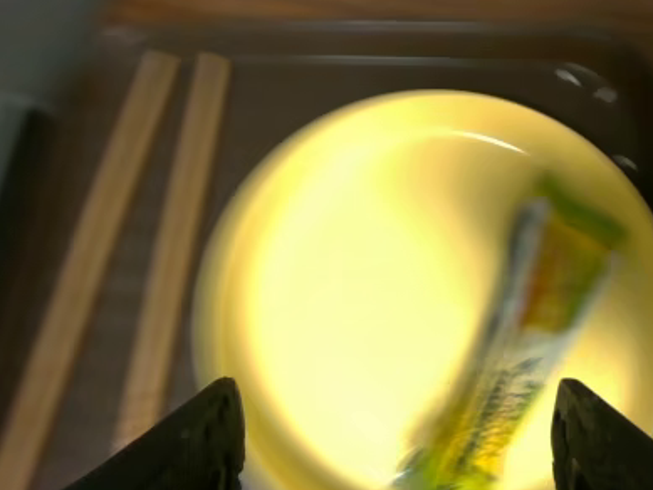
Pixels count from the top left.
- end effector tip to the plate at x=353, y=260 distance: 14.7 centimetres
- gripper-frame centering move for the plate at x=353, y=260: 1.7 centimetres left / 4.2 centimetres down
